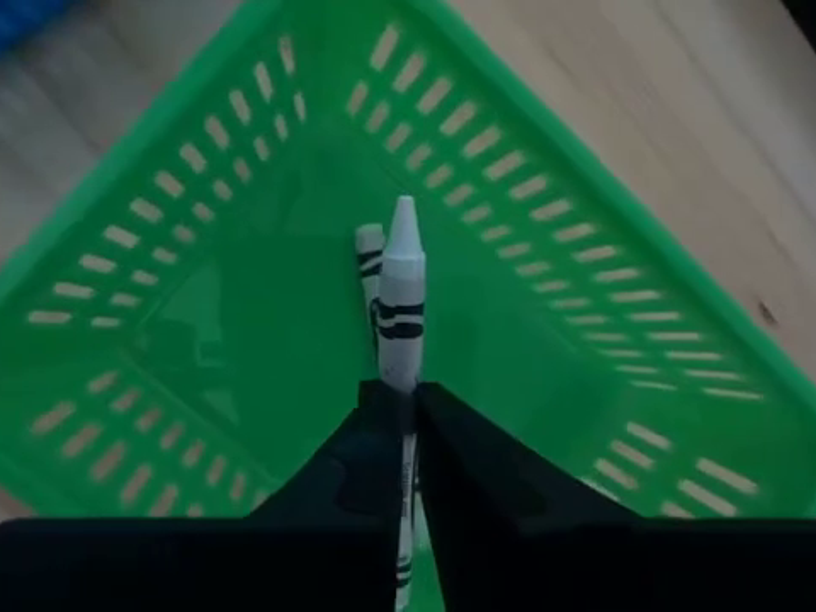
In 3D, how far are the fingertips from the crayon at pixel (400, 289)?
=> Approximately 2.5 centimeters.
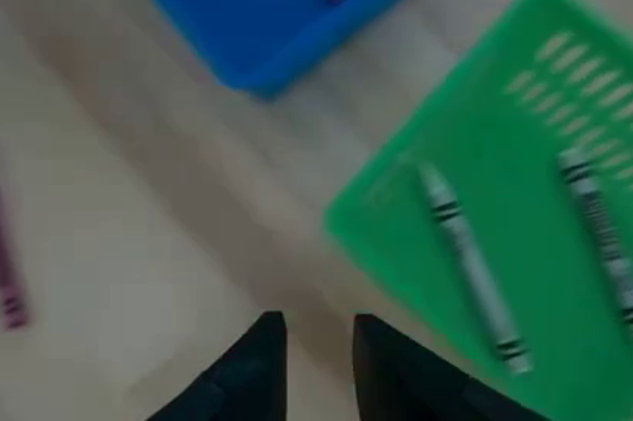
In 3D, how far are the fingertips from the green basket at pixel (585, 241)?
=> Approximately 15.5 centimeters.
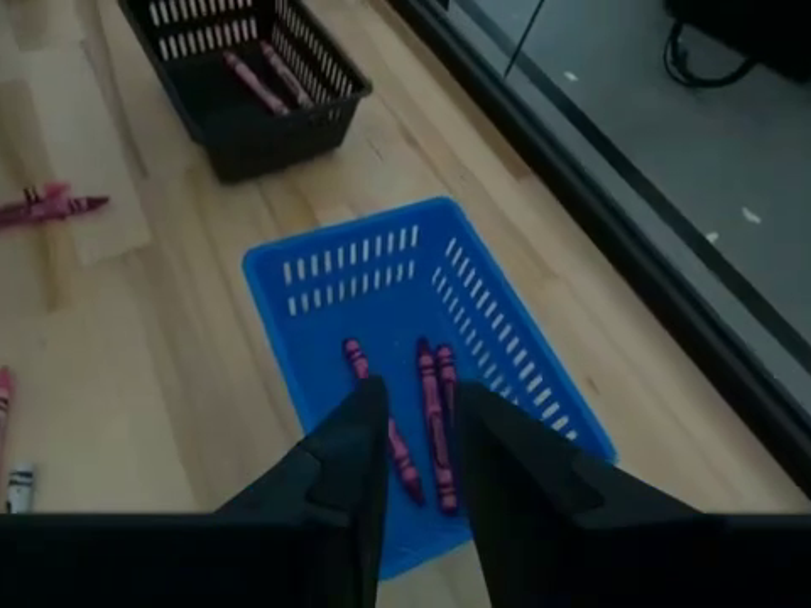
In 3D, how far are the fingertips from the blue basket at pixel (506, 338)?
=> Approximately 16.5 centimeters.
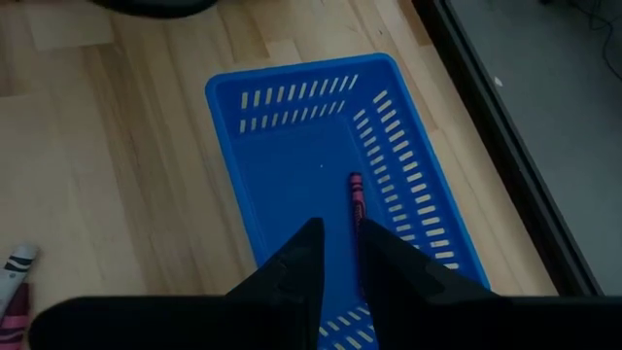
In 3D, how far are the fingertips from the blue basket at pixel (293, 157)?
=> Approximately 11.3 centimeters.
